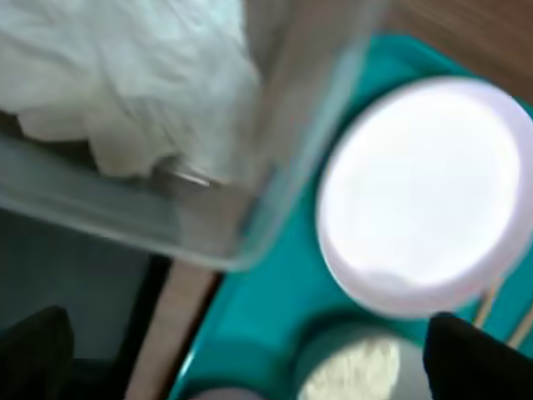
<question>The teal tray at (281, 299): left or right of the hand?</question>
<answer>Right, as far as I can tell.</answer>
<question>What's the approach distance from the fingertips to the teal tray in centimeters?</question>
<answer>Looks like 18.5 centimeters.</answer>
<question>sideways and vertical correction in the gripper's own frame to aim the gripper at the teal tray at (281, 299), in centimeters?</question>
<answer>You'd move 2.5 centimeters to the right and 15.8 centimeters down.</answer>
